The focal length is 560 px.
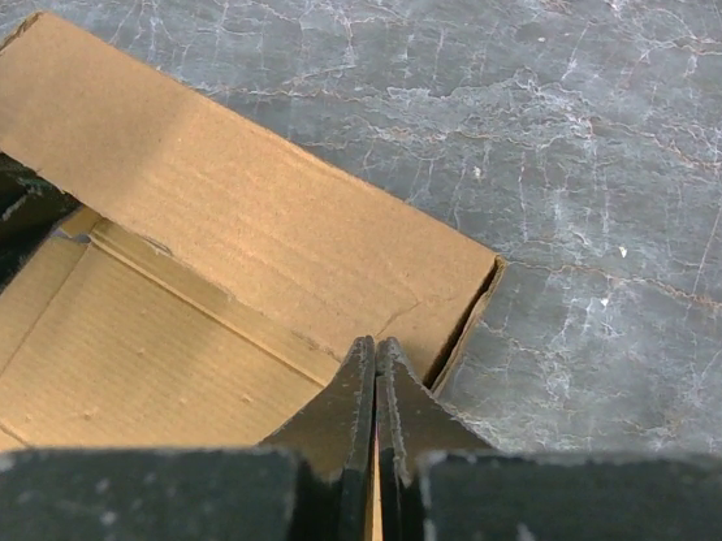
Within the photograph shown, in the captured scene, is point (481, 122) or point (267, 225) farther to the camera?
point (481, 122)

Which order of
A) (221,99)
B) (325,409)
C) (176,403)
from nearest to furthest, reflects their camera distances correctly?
(325,409) < (176,403) < (221,99)

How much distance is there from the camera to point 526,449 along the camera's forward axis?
0.228m

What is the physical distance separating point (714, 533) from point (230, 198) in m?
0.156

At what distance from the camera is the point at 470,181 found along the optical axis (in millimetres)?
257

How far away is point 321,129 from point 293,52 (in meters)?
0.045

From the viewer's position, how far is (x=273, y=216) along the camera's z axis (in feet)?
0.548

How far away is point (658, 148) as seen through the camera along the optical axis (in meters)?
0.249

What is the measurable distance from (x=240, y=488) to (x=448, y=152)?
24.3cm

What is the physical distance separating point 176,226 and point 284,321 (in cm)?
4.4

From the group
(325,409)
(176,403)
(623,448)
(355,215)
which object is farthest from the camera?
(176,403)

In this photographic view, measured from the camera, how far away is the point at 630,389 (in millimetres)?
228

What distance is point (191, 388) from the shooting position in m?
0.250

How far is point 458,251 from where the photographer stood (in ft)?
0.519

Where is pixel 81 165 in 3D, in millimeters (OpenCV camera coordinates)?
(-86, -32, 176)

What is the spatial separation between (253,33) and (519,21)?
132 millimetres

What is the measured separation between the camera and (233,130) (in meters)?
0.177

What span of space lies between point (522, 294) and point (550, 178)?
0.055 m

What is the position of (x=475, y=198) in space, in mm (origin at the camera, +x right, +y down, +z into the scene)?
(52, -33, 255)

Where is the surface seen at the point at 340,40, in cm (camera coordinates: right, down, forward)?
(-1.0, -11.3, 28.1)

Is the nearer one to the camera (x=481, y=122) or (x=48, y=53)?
(x=48, y=53)

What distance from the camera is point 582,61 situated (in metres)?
0.262

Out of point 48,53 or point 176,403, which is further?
point 176,403
